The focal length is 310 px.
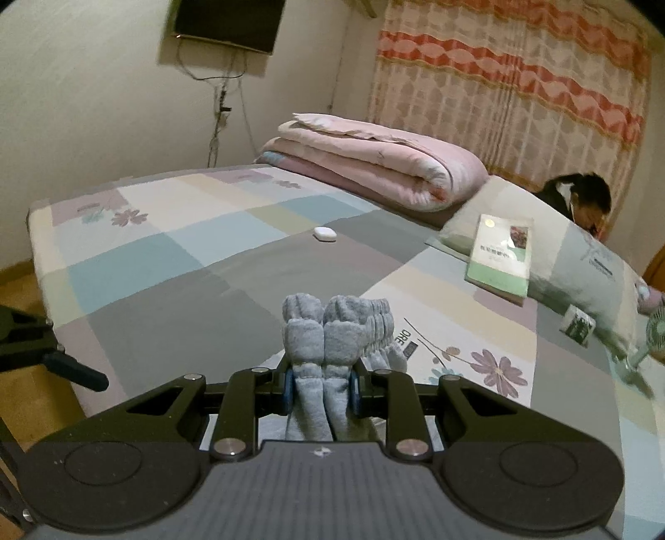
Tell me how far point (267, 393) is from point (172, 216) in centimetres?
71.3

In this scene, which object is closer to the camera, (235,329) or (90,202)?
(235,329)

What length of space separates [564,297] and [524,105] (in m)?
1.94

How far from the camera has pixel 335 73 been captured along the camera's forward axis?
215.7 cm

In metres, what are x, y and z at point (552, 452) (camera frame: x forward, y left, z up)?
(0.044, -0.047, -0.035)

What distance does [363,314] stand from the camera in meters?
0.12

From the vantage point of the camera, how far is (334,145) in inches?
42.93

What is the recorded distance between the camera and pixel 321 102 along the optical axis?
7.276ft

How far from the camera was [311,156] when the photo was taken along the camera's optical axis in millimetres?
1201

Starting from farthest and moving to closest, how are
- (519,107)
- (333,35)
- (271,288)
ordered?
(333,35), (519,107), (271,288)

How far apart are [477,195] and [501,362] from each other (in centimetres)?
63.0

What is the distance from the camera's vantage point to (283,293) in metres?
0.50

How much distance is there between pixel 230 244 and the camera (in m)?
0.61

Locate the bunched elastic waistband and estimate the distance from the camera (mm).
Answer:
(321,333), 117 mm

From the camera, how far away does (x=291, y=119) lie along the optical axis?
2.05m

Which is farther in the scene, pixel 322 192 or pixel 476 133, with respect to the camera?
pixel 476 133

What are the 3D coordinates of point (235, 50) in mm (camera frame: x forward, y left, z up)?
(1380, 528, 1404)

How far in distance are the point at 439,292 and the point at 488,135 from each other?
6.667ft
